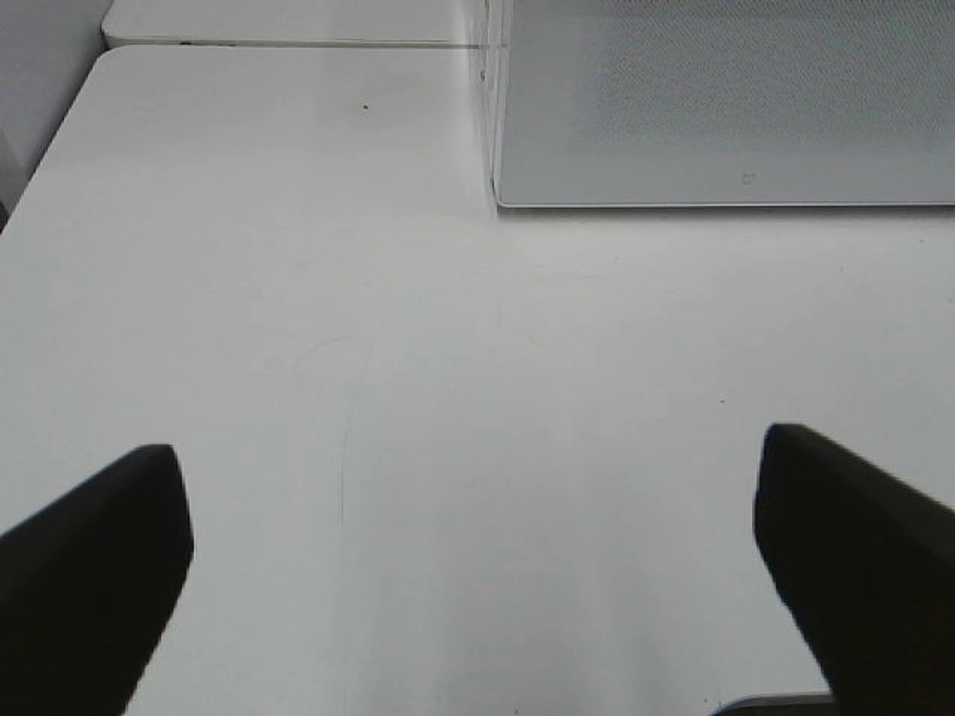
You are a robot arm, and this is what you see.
[request] Tell the distance of the fingers tips to the microwave near [624, 103].
1: 400 millimeters
2: 188 millimeters
3: 275 millimeters
[reply] 1: 400 millimeters
